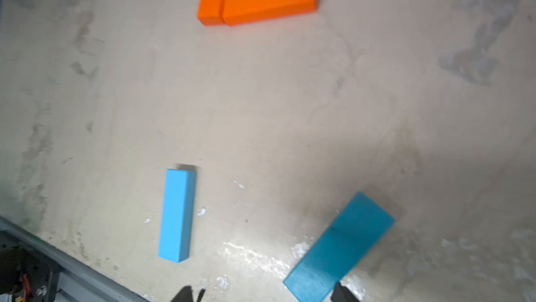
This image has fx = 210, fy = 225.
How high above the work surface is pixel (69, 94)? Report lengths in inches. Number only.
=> 0.0
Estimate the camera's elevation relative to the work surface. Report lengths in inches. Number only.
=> 7.1
